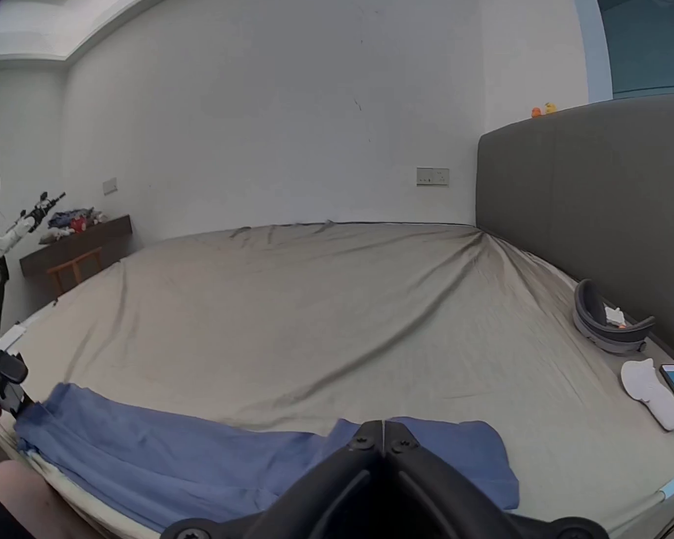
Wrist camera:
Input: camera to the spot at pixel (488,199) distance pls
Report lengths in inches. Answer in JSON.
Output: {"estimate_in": 46.1}
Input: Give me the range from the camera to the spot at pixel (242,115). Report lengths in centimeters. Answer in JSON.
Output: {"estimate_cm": 137.4}
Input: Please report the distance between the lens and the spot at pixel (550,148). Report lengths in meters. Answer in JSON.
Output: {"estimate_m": 0.626}
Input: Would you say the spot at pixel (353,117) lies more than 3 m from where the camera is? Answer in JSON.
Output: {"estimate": false}
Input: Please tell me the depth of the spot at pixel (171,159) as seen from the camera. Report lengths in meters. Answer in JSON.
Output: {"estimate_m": 1.486}
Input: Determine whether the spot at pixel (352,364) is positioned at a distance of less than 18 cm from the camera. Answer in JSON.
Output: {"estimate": false}
